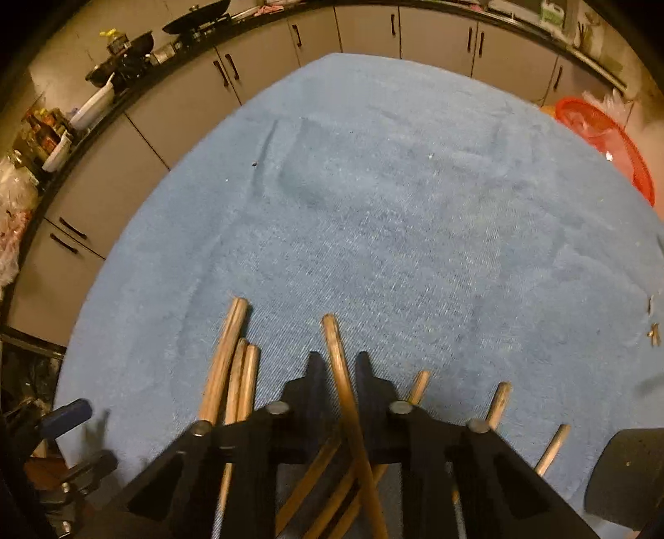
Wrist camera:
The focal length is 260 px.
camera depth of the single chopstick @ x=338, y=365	12.2 cm
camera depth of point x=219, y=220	16.9 cm
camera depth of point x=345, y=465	10.9 cm
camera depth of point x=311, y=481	10.5 cm
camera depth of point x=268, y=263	15.0 cm
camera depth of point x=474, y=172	15.7 cm
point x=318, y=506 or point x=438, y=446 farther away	Point x=318, y=506
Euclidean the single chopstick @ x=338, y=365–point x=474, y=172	16.7 cm
